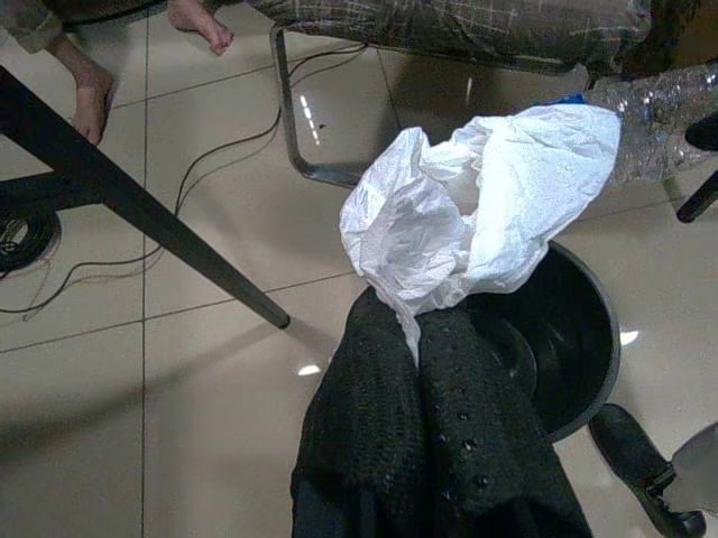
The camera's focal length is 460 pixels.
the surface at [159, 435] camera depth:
74.3 cm
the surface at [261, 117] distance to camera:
93.8 cm
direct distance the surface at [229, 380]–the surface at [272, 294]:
16.0 cm
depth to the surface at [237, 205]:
86.9 cm
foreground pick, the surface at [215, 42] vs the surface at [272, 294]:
the surface at [272, 294]
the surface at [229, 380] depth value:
75.5 cm
